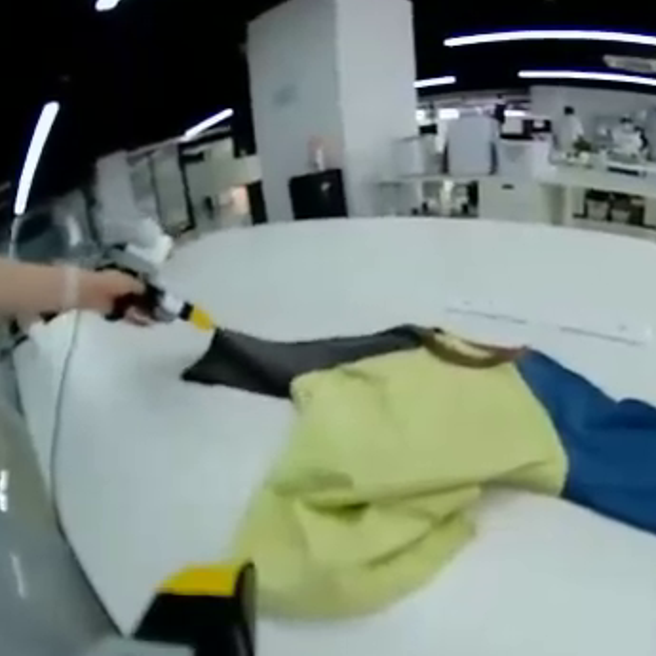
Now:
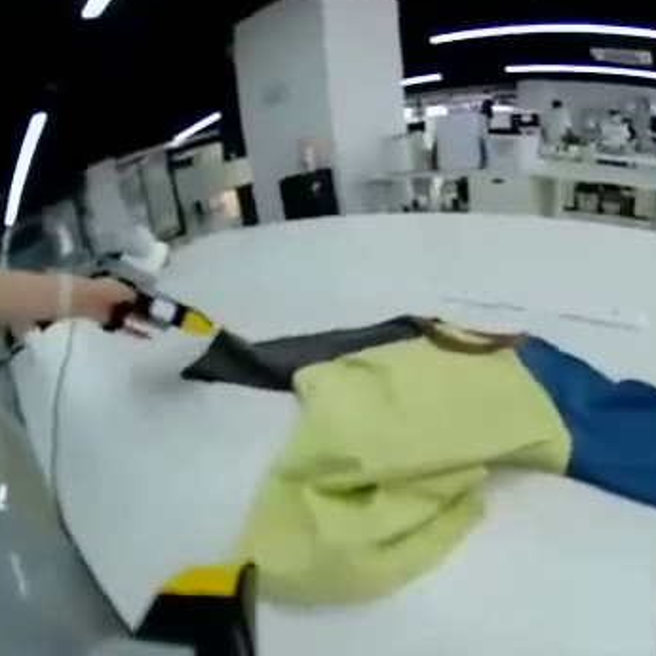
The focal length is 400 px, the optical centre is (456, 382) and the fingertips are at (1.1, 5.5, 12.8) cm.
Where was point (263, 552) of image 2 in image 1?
[259, 557]
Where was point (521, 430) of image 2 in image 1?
[519, 449]
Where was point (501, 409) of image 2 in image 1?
[498, 426]
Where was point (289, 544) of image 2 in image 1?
[280, 558]
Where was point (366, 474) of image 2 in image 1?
[357, 491]
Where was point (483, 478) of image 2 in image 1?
[476, 498]
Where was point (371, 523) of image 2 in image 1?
[362, 541]
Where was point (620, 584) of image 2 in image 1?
[612, 610]
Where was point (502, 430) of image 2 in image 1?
[499, 448]
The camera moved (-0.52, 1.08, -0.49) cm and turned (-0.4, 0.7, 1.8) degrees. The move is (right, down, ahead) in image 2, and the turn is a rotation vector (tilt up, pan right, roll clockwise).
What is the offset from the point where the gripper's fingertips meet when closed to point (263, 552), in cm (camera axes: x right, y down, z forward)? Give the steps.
In image 1: (259, 557)
Lens distortion: too large to triangulate
Depth ≈ 22.8 cm
Right of the camera ≈ -12.9 cm
Down from the camera ≈ 11.4 cm
Offset = (right, down, depth) - fingertips = (-12.9, 11.4, 22.8) - (1.1, 5.5, 12.8) = (-14.0, 5.9, 10.0) cm
Is that point where the fingertips would close? no
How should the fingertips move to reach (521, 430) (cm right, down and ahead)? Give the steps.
In image 1: (519, 449)
Lens distortion: small
Without the rotation = (519, 449) rotated by (0.4, -0.7, -1.8) degrees = (516, 444)
Parallax in y = 444 - 430 = 14 px
Pixels from centre = 444 - 382 = 62 px
Depth = (focal length * move down - pixels from centre * move ahead) / parallax = (400 * 1.08 - 62 * (-0.49)) / 14 = (432 - (-30.38)) / 14 = 462.38 / 14 = 33.0 cm
Right of the camera = (x - centre x) * depth / focal length = (521 - 456) * 33.0 / 400 = 5.4 cm
Down from the camera = (y - centre y) * depth / focal length = (430 - 382) * 33.0 / 400 = 4.0 cm
Offset = (right, down, depth) - fingertips = (5.4, 4.0, 33.0) - (1.1, 5.5, 12.8) = (4.3, -1.5, 20.2) cm
Is that point where the fingertips would close? no
